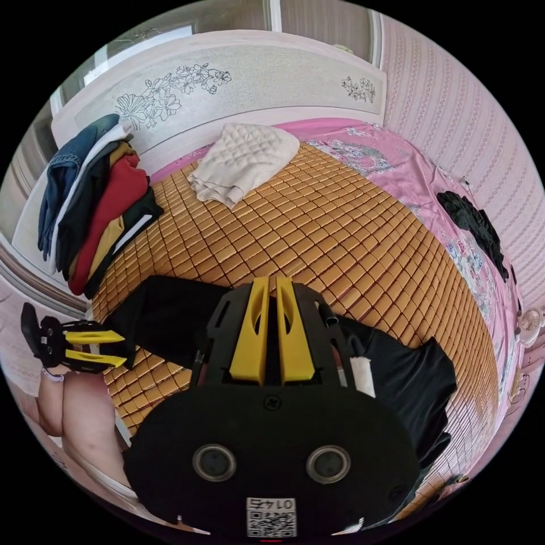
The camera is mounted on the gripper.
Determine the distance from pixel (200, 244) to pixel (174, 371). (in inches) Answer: 10.4 inches.
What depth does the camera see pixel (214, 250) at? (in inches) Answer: 12.6 inches.
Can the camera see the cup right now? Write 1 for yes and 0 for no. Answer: 0
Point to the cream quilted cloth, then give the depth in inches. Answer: (244, 159), 14.6 inches
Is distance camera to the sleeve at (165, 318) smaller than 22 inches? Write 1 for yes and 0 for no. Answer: 1
